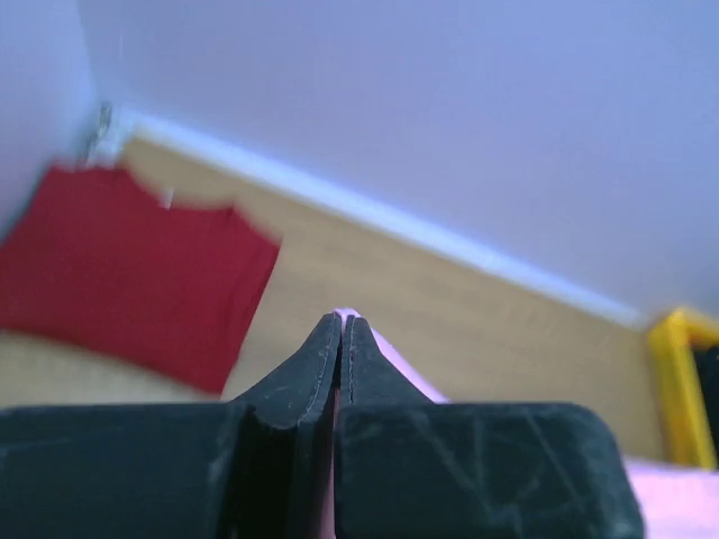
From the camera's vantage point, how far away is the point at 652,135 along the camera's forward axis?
0.487 metres

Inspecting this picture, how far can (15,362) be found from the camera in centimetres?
43.6

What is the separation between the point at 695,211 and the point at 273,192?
1.885 feet

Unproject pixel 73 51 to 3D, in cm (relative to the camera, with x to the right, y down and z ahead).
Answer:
(-32.7, -25.5, 49.2)

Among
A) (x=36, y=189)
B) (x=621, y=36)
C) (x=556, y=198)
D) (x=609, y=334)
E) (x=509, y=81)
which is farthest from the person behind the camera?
(x=609, y=334)

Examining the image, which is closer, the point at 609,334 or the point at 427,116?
the point at 427,116

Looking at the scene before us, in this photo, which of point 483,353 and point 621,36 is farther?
point 483,353

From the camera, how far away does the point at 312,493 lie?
62 millimetres

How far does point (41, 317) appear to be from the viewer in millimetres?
441

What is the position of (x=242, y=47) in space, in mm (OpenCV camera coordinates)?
(-131, -249, 476)

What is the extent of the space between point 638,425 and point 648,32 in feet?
1.973

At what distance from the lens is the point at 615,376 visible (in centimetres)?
75.0

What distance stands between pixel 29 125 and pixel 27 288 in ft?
0.564

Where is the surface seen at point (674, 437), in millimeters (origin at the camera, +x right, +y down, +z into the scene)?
(496, 256, 690)

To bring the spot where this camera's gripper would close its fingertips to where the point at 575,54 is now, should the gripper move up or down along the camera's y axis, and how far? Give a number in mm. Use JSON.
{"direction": "up", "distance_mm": 234}

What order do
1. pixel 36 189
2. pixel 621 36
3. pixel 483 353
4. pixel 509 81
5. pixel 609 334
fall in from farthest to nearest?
pixel 609 334, pixel 483 353, pixel 36 189, pixel 509 81, pixel 621 36

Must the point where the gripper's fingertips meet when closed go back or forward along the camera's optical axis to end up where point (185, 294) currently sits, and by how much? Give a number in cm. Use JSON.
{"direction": "forward", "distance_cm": 35.5}

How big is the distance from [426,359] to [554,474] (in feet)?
1.984

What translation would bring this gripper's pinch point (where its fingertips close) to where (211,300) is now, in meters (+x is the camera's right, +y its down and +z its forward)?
(-0.170, 0.012, 0.363)

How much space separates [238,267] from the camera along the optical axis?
0.545 m

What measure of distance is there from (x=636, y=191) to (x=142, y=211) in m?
0.619

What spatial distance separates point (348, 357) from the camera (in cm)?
10.2

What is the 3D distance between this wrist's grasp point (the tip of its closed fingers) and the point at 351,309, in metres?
0.462

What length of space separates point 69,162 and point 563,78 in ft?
1.936

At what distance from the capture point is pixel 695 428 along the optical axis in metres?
0.662

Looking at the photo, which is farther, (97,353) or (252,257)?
(252,257)

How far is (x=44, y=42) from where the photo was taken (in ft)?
1.438
